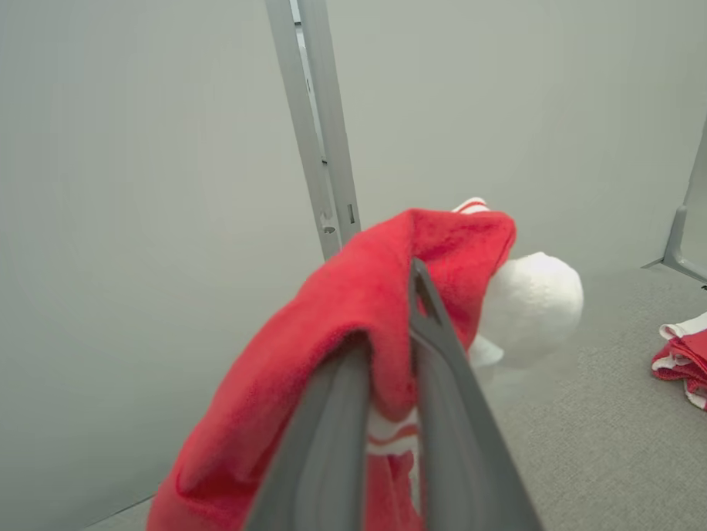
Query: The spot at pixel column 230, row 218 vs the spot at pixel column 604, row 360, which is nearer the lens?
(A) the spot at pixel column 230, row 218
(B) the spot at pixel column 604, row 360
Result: (B) the spot at pixel column 604, row 360
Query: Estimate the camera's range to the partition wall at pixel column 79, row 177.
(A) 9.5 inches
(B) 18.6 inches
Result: (B) 18.6 inches
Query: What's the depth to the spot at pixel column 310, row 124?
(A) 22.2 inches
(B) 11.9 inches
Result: (A) 22.2 inches
